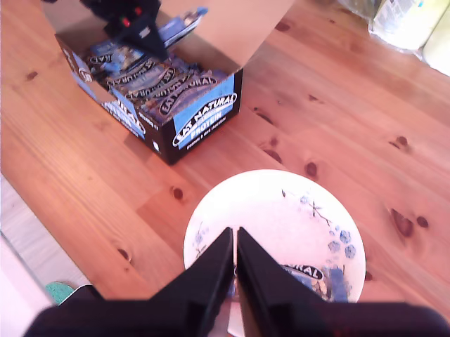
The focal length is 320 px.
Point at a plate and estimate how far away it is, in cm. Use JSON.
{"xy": [294, 217], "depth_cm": 38.9}
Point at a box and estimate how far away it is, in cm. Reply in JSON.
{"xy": [230, 33], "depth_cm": 42.7}
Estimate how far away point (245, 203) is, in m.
0.395
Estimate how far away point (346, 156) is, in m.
0.453
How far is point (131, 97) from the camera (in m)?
0.471
